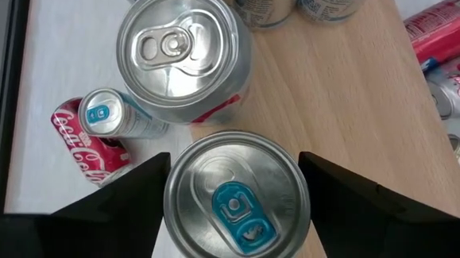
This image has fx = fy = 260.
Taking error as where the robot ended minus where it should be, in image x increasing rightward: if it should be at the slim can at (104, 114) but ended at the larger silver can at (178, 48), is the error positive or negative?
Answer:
positive
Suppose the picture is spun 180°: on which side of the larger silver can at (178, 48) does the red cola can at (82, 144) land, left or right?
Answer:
right
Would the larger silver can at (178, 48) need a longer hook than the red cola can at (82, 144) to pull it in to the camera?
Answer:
no
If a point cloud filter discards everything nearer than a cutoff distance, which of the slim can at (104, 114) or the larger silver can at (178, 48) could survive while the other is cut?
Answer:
the slim can
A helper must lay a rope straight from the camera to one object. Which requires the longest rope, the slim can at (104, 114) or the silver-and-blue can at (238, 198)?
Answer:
the slim can
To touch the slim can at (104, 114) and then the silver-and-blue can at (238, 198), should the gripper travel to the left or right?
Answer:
right
